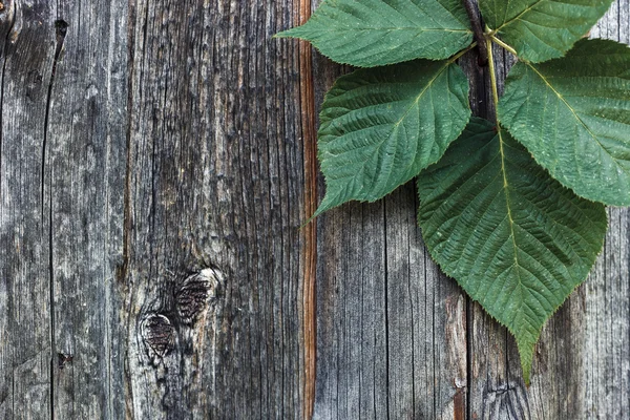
Question: How far is the knot in wood near (197, 294) from where the picture was taken (cm)?
Answer: 35.0 cm.

Question: Measure how far the knot in wood near (197, 294) and pixel (466, 240) are from each other. Use cm.
Answer: 11.4 cm.

Question: Range to pixel (466, 240) (cm)?
Answer: 34.4 cm.

Question: depth from camera for pixel (191, 358)
Use cm.
Answer: 35.2 cm.

